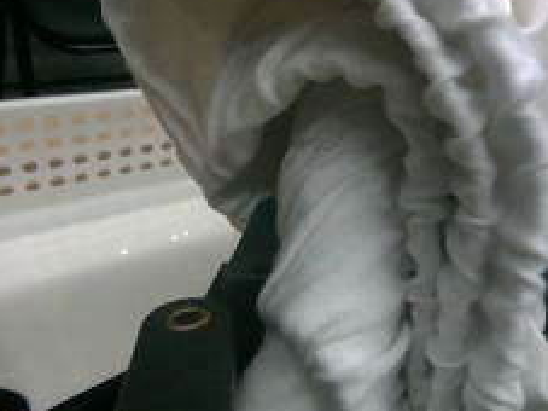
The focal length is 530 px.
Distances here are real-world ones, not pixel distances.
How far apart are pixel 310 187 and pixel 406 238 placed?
0.053 feet

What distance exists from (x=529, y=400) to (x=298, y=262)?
37 millimetres

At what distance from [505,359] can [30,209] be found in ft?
1.200

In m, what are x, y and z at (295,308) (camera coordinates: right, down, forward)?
(0.003, 0.014, 0.071)

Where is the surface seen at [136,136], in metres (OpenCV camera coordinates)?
(-0.093, -0.047, 0.380)

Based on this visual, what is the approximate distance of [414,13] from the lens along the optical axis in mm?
58

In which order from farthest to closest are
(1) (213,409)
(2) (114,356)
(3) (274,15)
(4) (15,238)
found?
(4) (15,238), (2) (114,356), (3) (274,15), (1) (213,409)

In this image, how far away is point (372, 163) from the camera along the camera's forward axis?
0.247 feet

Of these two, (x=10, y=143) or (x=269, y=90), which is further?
(x=10, y=143)

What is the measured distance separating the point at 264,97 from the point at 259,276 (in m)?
0.027

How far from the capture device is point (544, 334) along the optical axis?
70 mm

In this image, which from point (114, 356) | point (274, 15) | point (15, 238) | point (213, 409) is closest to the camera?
point (213, 409)

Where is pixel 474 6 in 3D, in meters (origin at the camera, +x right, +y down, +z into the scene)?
(0.022, -0.022, 0.055)

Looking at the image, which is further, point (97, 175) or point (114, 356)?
point (97, 175)

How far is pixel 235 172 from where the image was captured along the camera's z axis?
99mm

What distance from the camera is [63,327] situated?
32.0cm

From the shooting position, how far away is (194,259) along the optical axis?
37.4 cm

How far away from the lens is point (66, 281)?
343mm

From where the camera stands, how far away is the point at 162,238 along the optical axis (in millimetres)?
383

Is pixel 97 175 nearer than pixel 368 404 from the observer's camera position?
No

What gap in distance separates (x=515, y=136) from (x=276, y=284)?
1.48 inches

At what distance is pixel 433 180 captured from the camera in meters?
0.067

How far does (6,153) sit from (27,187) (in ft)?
0.099
